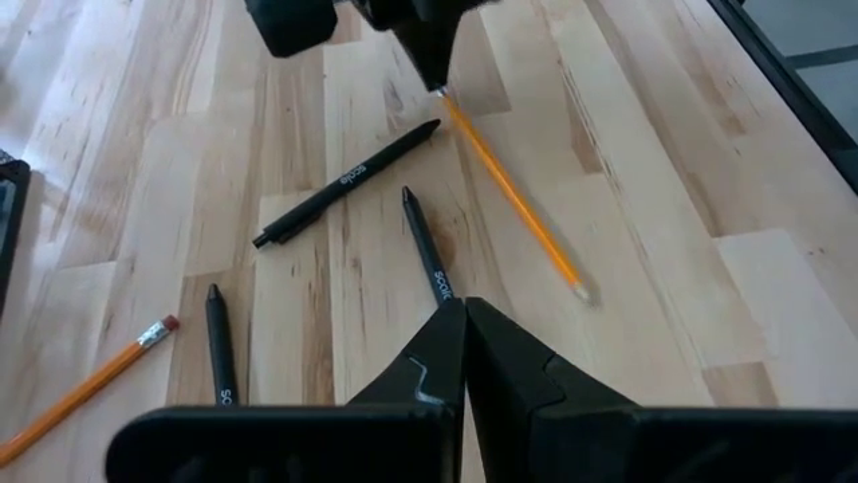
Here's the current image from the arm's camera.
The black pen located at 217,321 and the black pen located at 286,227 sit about 6 centimetres from each other.
